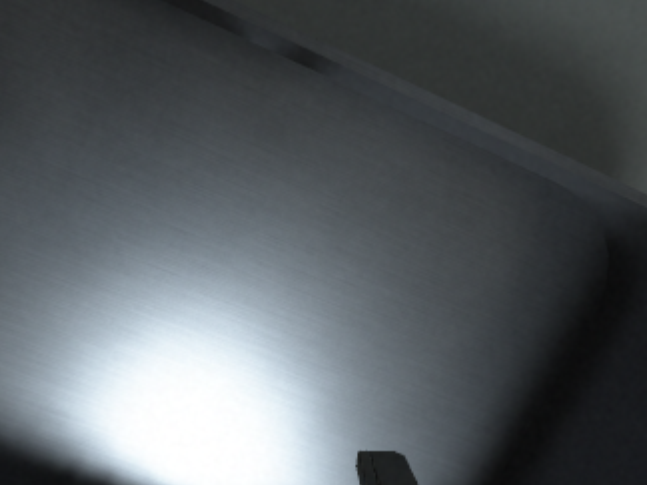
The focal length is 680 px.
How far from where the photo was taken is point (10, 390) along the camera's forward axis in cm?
18.8

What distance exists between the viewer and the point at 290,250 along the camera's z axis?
19.7 cm

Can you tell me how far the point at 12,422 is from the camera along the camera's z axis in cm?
19.1

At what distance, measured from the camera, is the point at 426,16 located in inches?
7.52

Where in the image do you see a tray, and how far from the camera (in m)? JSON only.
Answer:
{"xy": [82, 278], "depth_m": 0.184}

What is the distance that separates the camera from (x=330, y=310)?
0.205m

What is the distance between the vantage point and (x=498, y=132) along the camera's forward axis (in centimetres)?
15.1

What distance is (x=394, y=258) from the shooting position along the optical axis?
205mm
